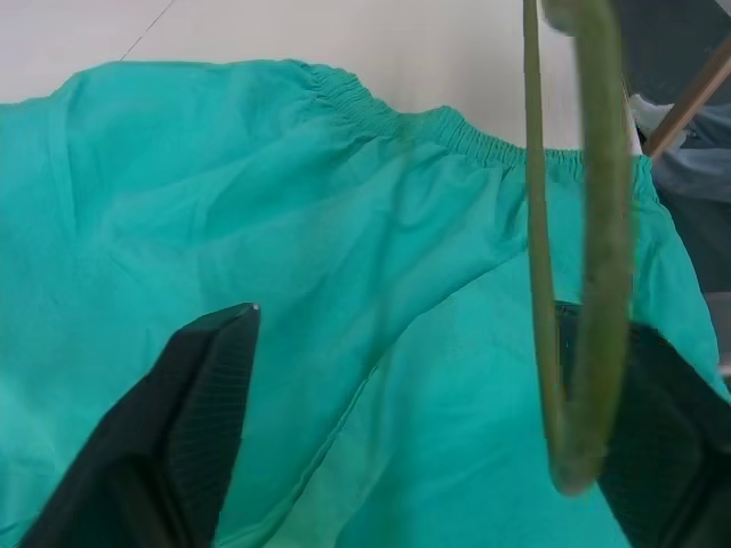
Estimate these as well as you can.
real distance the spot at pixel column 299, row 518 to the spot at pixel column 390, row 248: 118 mm
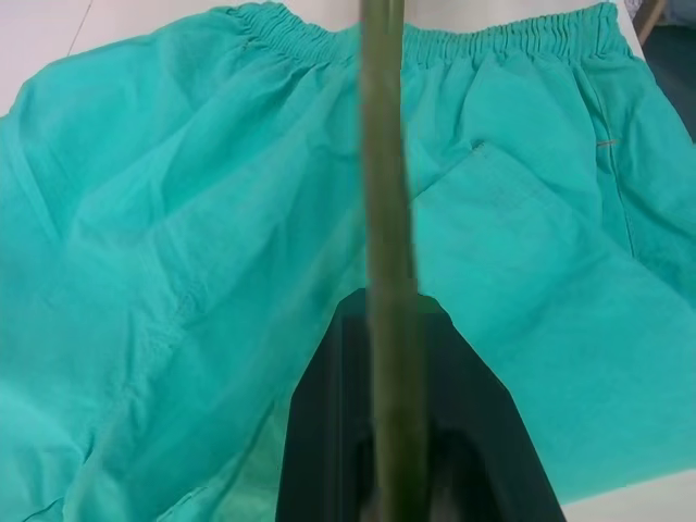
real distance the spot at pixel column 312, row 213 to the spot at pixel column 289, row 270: 28 mm
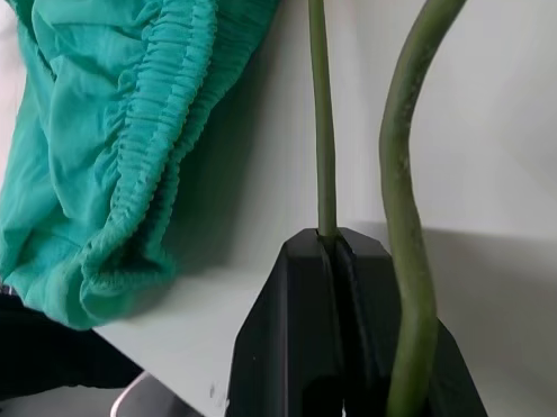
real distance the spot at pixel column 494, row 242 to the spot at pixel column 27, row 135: 219 mm
